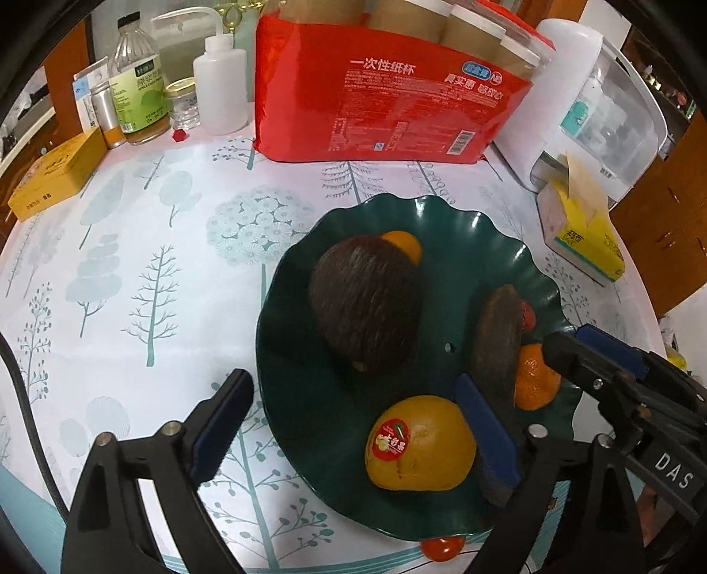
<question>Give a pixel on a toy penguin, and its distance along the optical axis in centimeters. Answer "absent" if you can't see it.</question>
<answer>absent</answer>
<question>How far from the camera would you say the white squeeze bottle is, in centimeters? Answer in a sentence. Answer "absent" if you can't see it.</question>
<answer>The z-distance from the camera to the white squeeze bottle is 20.7 cm.</answer>
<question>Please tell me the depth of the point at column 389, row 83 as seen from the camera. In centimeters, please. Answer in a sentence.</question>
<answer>The z-distance from the camera to the point at column 389, row 83 is 16.7 cm.</answer>
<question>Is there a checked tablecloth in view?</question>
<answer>nope</answer>
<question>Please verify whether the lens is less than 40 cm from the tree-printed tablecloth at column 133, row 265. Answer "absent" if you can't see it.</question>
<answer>yep</answer>
